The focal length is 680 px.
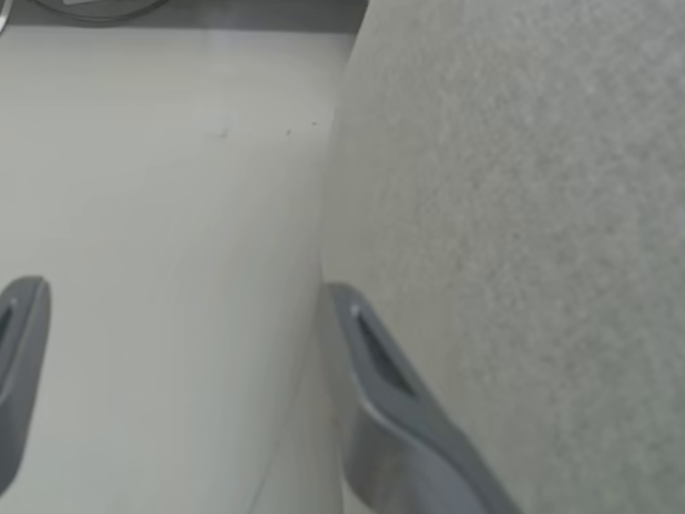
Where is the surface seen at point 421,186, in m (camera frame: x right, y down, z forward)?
(0.022, -0.021, 0.206)

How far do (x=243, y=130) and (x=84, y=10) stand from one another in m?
0.212

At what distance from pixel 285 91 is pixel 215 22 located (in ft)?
0.371

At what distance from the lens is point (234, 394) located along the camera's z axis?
40.7 centimetres

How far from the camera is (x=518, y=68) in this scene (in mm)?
167

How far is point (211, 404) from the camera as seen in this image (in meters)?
0.400

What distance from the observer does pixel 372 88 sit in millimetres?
263

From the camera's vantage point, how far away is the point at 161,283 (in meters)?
0.444

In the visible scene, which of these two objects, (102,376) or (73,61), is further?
(73,61)

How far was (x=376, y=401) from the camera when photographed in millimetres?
81

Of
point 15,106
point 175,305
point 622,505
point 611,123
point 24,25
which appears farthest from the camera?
point 24,25

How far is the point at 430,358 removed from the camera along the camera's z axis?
0.185m

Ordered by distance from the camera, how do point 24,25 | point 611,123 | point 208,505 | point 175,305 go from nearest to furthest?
point 611,123 < point 208,505 < point 175,305 < point 24,25

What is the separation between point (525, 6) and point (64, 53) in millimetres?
507

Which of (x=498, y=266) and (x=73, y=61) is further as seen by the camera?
(x=73, y=61)

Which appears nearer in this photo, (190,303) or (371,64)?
(371,64)

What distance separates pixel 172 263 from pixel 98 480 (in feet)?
0.517

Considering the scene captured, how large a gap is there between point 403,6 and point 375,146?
0.158 feet

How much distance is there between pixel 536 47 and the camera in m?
0.163

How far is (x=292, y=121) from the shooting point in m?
0.566

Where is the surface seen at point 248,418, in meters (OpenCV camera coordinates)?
(-0.055, 0.097, 0.400)

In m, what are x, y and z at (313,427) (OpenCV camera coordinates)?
(-0.017, 0.102, 0.406)

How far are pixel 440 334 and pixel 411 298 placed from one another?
0.081ft
